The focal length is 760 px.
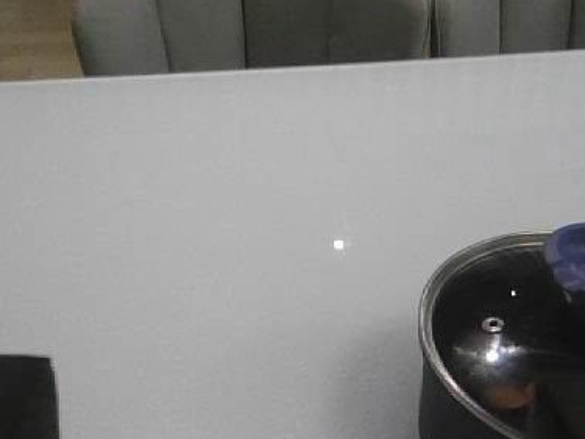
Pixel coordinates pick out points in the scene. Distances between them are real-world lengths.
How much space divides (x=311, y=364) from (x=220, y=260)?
0.448 feet

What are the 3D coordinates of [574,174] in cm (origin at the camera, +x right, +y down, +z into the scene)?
(25.5, -4.1, 69.4)

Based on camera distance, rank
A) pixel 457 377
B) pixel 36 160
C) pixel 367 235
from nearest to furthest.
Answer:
1. pixel 457 377
2. pixel 367 235
3. pixel 36 160

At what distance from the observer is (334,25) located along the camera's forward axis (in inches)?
44.57

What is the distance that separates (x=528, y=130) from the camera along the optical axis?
0.76 m

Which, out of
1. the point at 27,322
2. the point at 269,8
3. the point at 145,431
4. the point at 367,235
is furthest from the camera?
the point at 269,8

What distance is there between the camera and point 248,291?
0.56 meters

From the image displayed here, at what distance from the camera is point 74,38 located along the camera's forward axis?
3.376 ft

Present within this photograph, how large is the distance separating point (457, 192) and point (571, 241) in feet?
0.97

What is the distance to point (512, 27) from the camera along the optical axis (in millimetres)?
1172

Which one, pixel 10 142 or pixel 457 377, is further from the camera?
pixel 10 142

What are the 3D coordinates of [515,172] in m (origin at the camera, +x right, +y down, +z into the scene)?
(0.203, -0.043, 0.699)

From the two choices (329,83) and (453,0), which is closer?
(329,83)

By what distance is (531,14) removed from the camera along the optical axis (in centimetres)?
117.4

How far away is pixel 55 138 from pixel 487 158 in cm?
42.1

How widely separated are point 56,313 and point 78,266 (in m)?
0.06

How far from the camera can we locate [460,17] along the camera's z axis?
108.7cm

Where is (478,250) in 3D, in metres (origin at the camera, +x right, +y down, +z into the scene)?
(0.109, 0.018, 0.449)

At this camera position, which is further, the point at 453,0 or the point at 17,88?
the point at 453,0

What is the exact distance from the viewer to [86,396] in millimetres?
483

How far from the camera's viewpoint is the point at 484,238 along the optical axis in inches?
24.19

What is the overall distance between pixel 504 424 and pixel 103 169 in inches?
19.01

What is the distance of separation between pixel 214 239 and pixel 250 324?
11.0 cm
